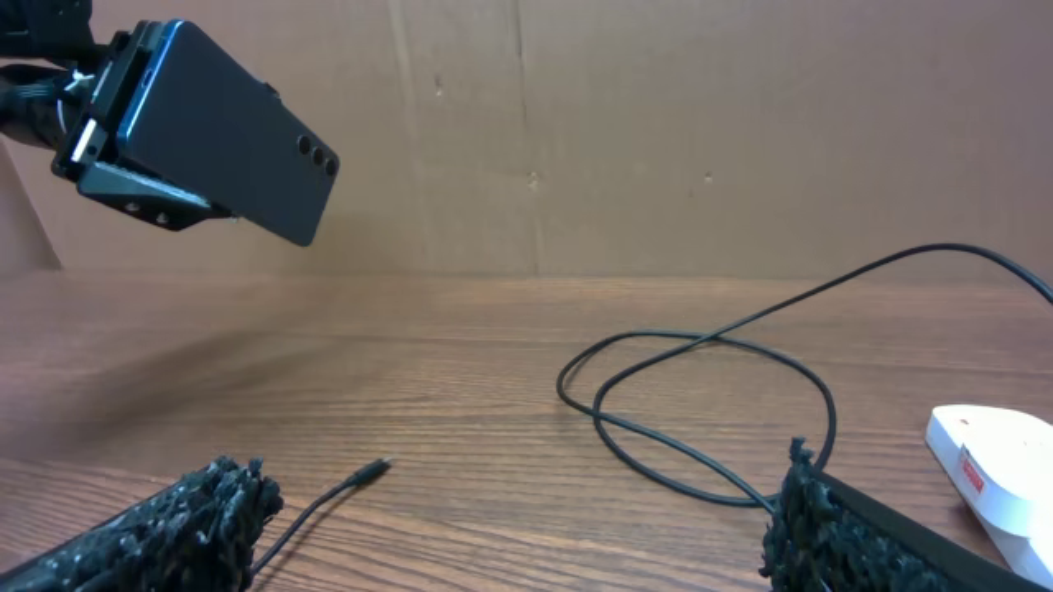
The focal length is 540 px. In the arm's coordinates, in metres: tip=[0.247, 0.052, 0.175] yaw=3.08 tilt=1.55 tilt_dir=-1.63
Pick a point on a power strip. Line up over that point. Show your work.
Power strip: at (989, 443)
Going straight down, the gripper lands: below the image
Offset right in the image ~ 0.230 m
Offset up in the image ~ 0.144 m
Image right, in the arm's axes = (cos(yaw), sin(yaw)) = (cos(3.08), sin(3.08)) = (-0.998, 0.062)
Image up, in the arm's axes = (-sin(yaw), cos(yaw)) = (-0.062, -0.998)
Move = offset right * image right + offset up * image up = 0.230 * (-0.998, 0.062) + 0.144 * (-0.062, -0.998) = (-0.238, -0.129) m
Target = tip + move = (0.247, 0.052) + (-0.238, -0.129) = (0.009, -0.077) m
Length of the move = sqrt((-0.238)**2 + (-0.129)**2) = 0.271 m
Lined up before moving (within 0.02 m)? 0.271 >= 0.02, so no
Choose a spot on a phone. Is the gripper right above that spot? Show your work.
Phone: at (209, 132)
Going straight down, the gripper lands: below the image
Offset right in the image ~ -0.171 m
Offset up in the image ~ 0.233 m
Image right, in the arm's axes = (cos(yaw), sin(yaw)) = (cos(3.08), sin(3.08)) = (-0.998, 0.062)
Image up, in the arm's axes = (-sin(yaw), cos(yaw)) = (-0.062, -0.998)
Move = offset right * image right + offset up * image up = -0.171 * (-0.998, 0.062) + 0.233 * (-0.062, -0.998) = (0.156, -0.243) m
Target = tip + move = (0.247, 0.052) + (0.156, -0.243) = (0.403, -0.191) m
Length of the move = sqrt(0.156**2 + (-0.243)**2) = 0.289 m
Lined up (within 0.02 m)? 0.289 >= 0.02, so no
